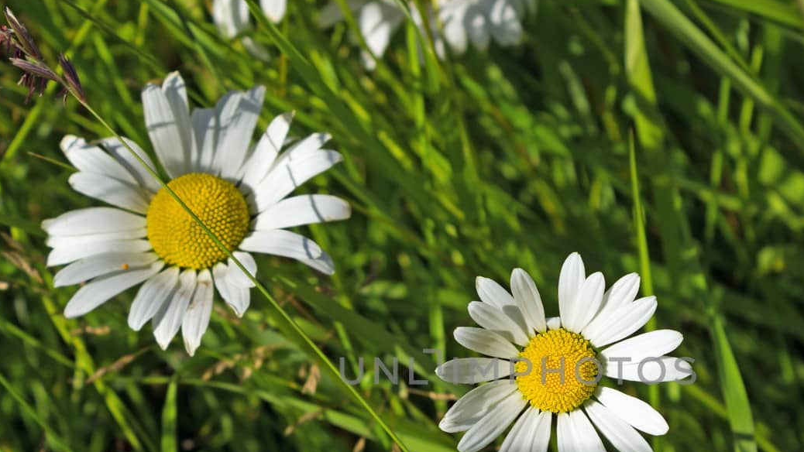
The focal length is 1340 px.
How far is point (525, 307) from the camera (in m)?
0.20
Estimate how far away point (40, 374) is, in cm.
26.8
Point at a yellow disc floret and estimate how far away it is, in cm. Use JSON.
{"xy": [186, 228], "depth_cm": 20.4}
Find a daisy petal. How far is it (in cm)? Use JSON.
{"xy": [170, 124], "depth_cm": 21.5}
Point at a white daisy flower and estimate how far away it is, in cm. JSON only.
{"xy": [171, 228], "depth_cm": 20.5}
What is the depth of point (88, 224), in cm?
20.9
